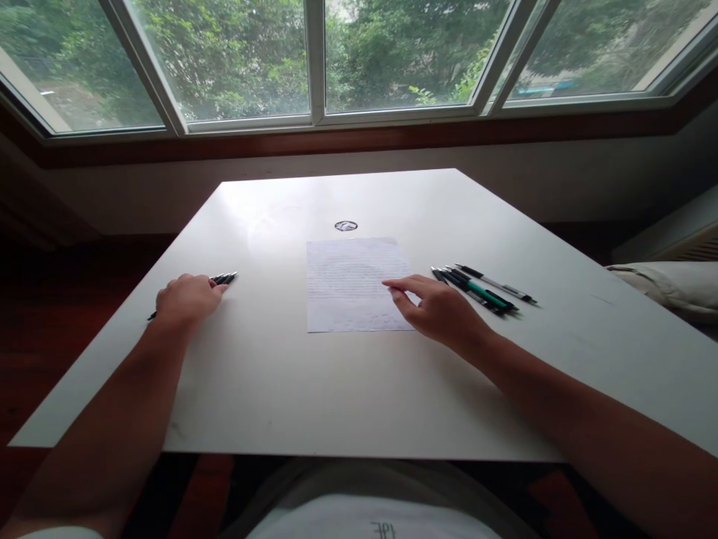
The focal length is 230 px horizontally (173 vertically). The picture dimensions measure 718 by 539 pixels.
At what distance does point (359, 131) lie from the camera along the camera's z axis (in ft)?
3.884

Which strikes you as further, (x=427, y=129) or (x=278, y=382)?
(x=427, y=129)

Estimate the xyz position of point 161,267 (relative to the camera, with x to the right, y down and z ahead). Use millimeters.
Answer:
(-452, -7, 452)

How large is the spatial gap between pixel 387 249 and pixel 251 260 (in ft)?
1.002

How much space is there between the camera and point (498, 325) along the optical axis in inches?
16.43

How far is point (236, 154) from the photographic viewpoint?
3.876ft

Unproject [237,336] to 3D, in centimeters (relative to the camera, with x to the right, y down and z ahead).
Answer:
(-19.0, 14.2, 33.7)

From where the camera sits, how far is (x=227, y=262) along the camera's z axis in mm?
474

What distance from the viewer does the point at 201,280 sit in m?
0.331

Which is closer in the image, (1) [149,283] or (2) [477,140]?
(1) [149,283]

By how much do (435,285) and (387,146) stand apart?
4.413ft

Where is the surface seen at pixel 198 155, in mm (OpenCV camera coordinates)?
(-880, -847, 1126)

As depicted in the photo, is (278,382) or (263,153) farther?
(263,153)

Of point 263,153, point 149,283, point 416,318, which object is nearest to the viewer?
point 416,318

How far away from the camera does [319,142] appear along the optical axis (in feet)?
3.967

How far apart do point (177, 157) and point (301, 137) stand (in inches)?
28.06

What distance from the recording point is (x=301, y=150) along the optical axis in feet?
4.087

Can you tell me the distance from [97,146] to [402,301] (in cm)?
181.2

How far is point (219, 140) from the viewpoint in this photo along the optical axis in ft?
3.492

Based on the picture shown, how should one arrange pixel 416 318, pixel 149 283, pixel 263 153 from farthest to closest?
pixel 263 153
pixel 149 283
pixel 416 318

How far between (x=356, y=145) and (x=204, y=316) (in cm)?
138.9

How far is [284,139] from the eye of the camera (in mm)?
1144

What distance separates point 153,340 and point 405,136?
1.506m
